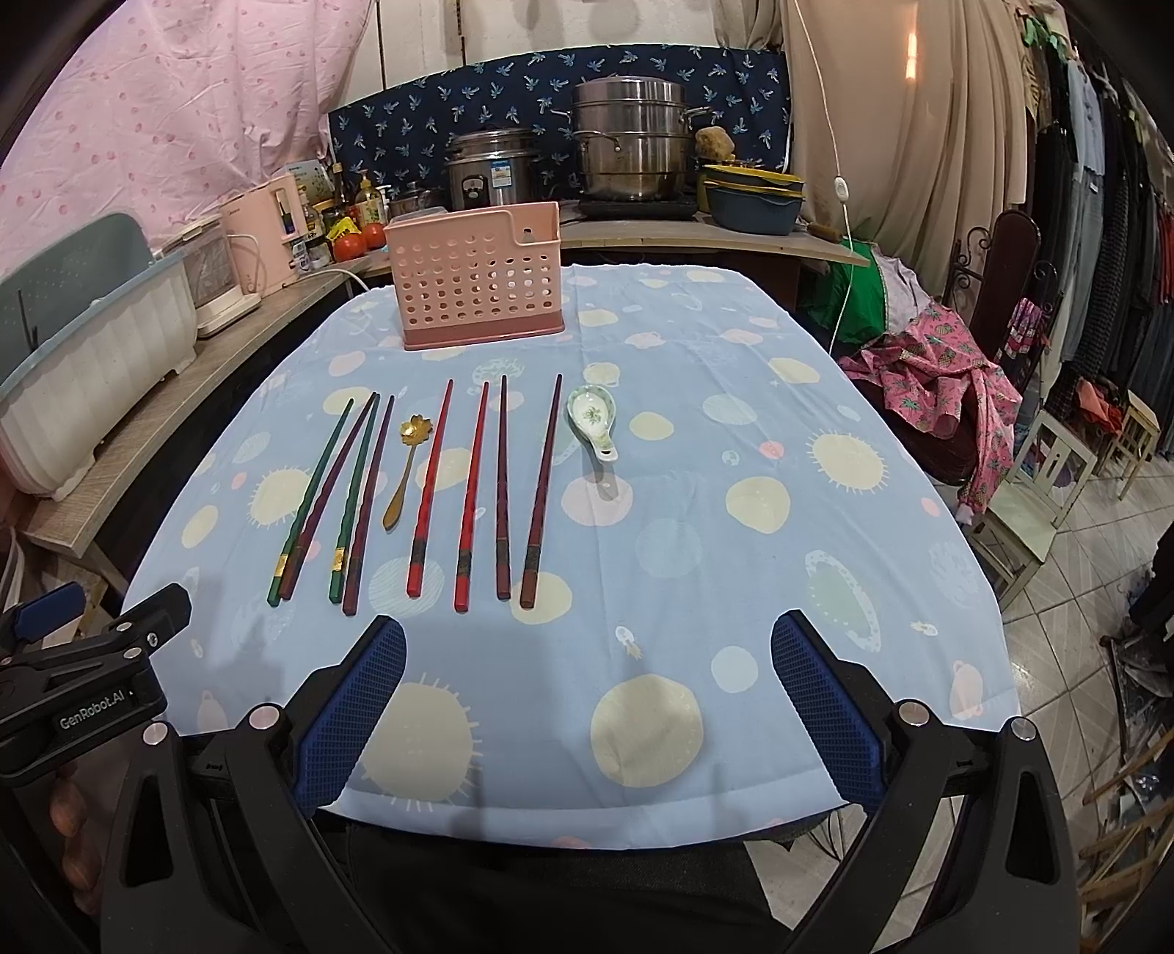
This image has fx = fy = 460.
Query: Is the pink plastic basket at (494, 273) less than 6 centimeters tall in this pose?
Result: No.
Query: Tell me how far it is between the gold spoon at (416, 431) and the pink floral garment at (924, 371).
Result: 109.4 centimeters.
